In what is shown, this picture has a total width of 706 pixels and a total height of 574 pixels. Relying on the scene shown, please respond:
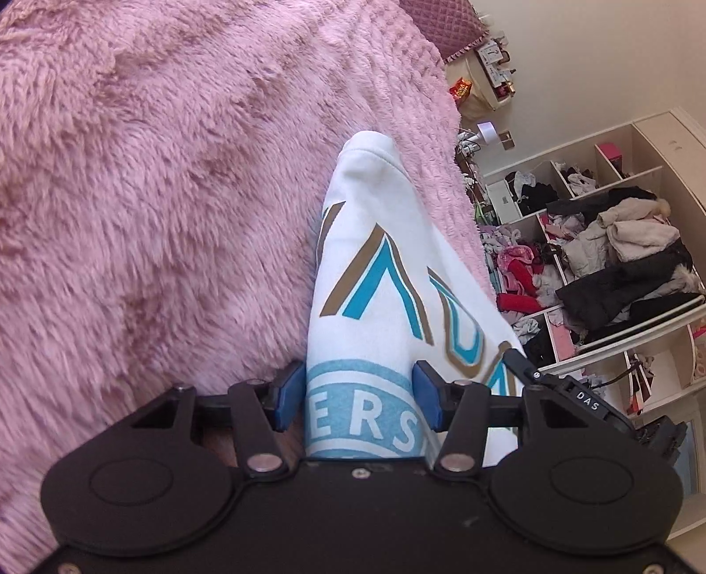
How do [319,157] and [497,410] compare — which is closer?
[497,410]

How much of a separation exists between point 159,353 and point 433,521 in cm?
9.7

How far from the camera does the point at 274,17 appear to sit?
209mm

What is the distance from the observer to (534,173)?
92.02 inches

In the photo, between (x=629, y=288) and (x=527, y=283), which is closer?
(x=629, y=288)

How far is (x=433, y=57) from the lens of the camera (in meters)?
1.176

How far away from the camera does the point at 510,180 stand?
2372 millimetres

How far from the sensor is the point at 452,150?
41.68 inches

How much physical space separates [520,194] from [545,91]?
855 mm

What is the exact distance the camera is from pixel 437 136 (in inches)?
33.62

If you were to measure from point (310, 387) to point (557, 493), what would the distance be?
10.2 centimetres

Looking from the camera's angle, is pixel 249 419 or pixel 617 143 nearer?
pixel 249 419

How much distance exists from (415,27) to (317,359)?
1.630 metres

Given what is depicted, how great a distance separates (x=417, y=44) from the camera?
1079 mm

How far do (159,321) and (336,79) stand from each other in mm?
288

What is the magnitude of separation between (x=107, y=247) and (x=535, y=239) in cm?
255.3

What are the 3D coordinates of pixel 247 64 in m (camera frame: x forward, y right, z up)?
(0.156, -0.069, 0.134)

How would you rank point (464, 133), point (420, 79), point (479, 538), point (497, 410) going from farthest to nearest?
point (464, 133)
point (420, 79)
point (497, 410)
point (479, 538)

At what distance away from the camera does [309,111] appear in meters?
0.206

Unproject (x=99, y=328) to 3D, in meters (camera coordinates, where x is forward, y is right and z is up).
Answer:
(0.077, -0.081, -0.013)

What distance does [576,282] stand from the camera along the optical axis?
5.510 ft

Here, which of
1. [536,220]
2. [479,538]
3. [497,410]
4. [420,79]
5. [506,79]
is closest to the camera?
[479,538]

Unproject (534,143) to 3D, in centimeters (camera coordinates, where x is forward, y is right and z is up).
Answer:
(213.0, 134.2, 112.4)
